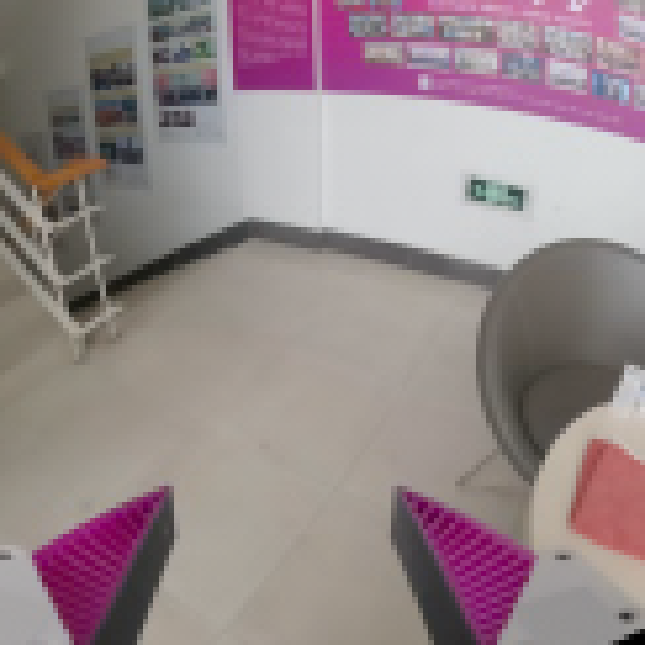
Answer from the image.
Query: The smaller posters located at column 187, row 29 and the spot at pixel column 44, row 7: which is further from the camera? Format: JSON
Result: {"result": "spot at pixel column 44, row 7"}
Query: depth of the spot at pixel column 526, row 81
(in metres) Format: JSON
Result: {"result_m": 1.95}
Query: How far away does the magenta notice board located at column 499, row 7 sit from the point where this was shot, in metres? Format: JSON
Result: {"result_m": 1.79}
